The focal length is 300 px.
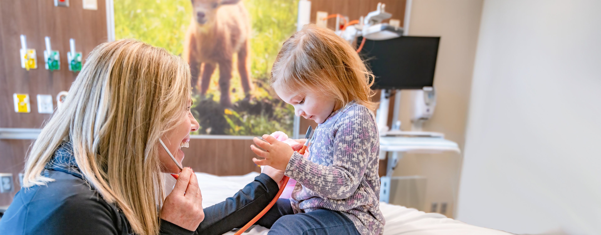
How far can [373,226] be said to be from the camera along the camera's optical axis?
38.5 inches

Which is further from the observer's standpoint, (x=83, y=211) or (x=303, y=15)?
(x=303, y=15)

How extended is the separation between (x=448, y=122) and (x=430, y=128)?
14 cm

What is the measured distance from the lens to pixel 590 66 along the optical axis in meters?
1.26

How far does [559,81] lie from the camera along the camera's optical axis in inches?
55.6

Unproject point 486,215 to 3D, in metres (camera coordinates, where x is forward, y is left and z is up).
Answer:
(1.88, -1.18, -0.62)

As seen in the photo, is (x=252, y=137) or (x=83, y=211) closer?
(x=83, y=211)

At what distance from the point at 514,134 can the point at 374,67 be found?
893 mm

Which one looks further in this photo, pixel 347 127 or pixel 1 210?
pixel 1 210

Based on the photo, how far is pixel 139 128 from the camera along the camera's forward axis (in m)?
0.66

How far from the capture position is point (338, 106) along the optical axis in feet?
3.32

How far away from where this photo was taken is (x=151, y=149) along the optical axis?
2.23 ft

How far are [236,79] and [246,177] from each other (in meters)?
0.88

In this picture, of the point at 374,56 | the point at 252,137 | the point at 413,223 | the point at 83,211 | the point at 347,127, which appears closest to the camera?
the point at 83,211

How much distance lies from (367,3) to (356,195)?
5.65 ft

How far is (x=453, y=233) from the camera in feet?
3.62

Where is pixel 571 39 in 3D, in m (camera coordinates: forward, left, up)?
(1.36, -1.24, 0.35)

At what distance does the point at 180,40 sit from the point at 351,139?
173cm

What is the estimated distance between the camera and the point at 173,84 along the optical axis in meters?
0.71

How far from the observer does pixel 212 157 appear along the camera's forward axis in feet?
7.61

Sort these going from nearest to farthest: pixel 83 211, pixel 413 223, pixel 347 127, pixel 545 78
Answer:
pixel 83 211, pixel 347 127, pixel 413 223, pixel 545 78

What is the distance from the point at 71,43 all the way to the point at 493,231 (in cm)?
261

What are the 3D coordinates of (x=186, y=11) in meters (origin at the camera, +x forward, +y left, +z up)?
(2.11, 0.81, 0.75)
